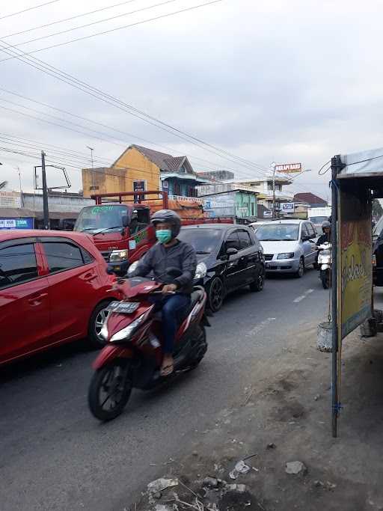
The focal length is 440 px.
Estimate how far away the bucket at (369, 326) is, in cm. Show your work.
Edge pixels: (369, 318), (369, 338)
Real size ≈ 26.3 cm
Apparent size = 338 − 318 = 20 px
Distance from the camera = focal length × real size / apparent size = 440 × 26.3 / 20 = 578.6 cm
